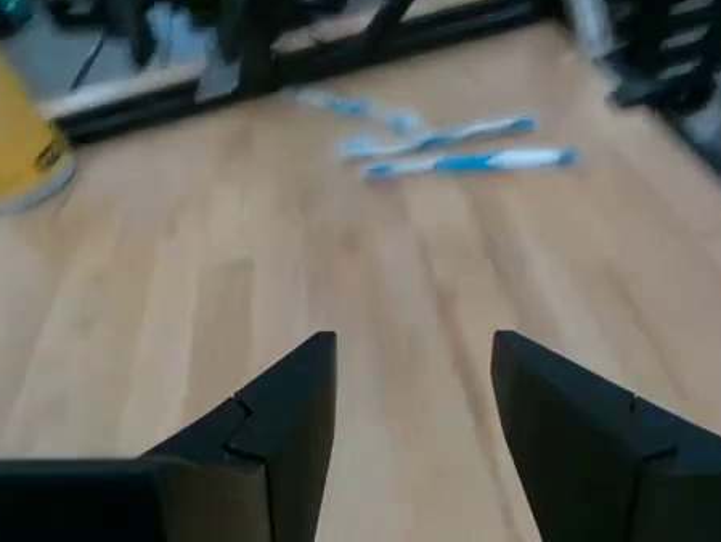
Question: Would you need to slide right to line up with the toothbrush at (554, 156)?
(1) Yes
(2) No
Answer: 1

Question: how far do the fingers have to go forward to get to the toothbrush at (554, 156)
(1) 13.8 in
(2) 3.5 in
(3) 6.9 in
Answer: 1

